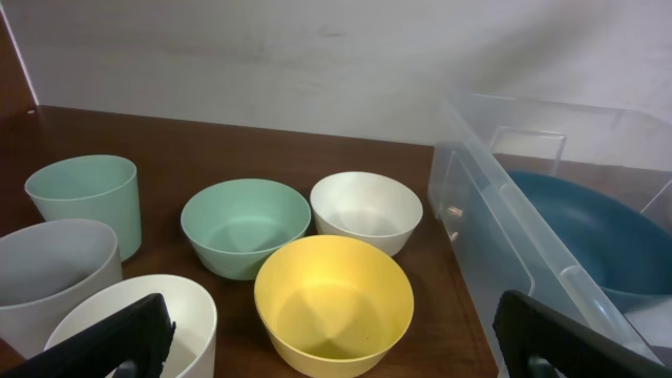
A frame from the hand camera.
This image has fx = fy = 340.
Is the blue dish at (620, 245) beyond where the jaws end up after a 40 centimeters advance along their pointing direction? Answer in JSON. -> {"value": false}
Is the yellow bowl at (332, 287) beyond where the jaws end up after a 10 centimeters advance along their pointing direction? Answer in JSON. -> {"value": true}
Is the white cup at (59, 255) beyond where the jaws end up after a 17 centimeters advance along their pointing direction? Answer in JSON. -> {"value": false}
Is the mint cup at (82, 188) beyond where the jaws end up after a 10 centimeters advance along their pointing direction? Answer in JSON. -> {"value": true}
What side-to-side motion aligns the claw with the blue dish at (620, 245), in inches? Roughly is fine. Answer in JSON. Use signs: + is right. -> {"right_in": 12}
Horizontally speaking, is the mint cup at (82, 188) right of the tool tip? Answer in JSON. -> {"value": false}
